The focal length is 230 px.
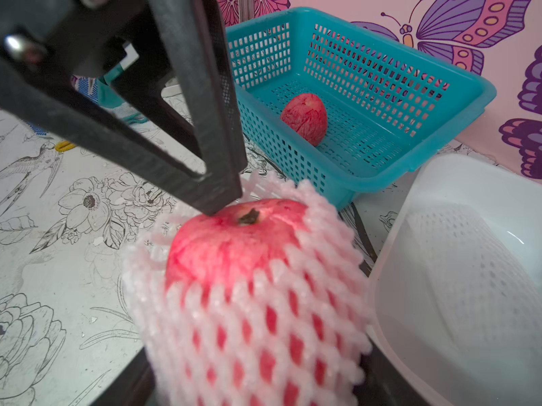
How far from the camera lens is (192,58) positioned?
59 millimetres

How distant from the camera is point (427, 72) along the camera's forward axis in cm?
32.6

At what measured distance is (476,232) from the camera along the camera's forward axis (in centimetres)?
29.7

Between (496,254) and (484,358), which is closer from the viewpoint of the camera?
(484,358)

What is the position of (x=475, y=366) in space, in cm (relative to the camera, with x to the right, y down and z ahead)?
(18.5, 13.9, 22.2)

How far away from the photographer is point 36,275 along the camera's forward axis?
0.246 metres

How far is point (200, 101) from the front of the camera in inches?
2.56

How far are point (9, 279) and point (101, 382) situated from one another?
165mm

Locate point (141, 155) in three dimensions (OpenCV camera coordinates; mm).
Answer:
(-40, -14, 68)

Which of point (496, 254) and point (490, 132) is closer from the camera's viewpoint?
point (496, 254)

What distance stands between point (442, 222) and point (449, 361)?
14.7cm

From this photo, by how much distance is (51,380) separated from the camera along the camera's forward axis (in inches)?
7.77

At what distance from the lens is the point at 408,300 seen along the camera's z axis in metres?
0.252

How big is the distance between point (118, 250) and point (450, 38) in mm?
552

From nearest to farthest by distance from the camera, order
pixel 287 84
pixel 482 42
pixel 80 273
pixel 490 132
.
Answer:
1. pixel 80 273
2. pixel 482 42
3. pixel 490 132
4. pixel 287 84

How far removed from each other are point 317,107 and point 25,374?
1.361ft

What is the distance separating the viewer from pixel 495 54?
1.102 ft
